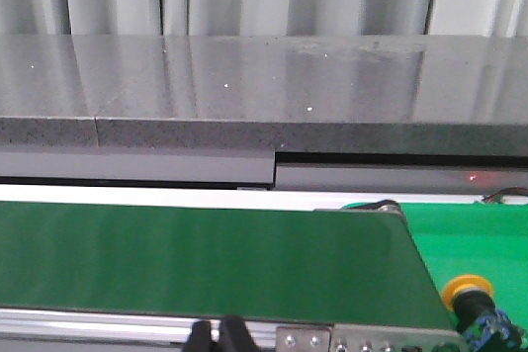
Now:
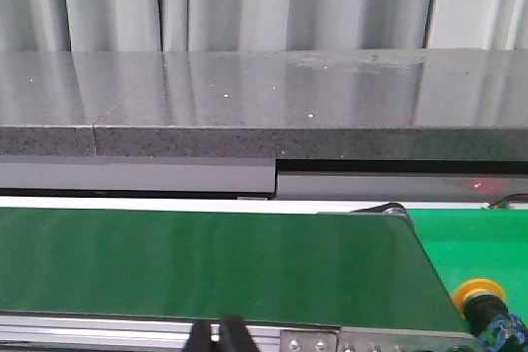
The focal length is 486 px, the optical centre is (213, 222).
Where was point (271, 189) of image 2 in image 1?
[270, 180]
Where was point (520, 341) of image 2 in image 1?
[504, 337]
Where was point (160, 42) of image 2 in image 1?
[160, 24]
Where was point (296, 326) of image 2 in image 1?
[291, 323]
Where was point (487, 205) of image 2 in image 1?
[482, 198]
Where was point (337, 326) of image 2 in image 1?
[330, 323]
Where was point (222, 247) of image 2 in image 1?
[222, 243]
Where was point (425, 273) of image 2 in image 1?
[416, 271]
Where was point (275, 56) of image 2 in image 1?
[276, 42]
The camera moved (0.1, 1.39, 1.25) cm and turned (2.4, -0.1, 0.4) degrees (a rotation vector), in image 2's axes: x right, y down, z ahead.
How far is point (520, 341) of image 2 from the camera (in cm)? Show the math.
In image 1: (504, 337)
Lens distortion: small
With the camera's turn undone = (504, 337) rotated by (-2.4, 0.1, -0.4) degrees = (509, 357)
Shift in y = 357 − 341 = 16 px
Pixels from centre = 357 − 222 = 135 px
Depth = (focal length × move down − pixels from centre × move ahead) / shift = (486 × 1.39 − 135 × 1.25) / 16 = (675.54 − 168.75) / 16 = 506.79 / 16 = 31.7 cm
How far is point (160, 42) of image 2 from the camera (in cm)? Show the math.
In image 1: (160, 24)
Lens distortion: small
With the camera's turn undone = (160, 24) rotated by (-2.4, 0.1, -0.4) degrees = (160, 48)
Shift in y = 48 − 42 = 6 px, too small to triangulate
Depth ≈ 110.2 cm
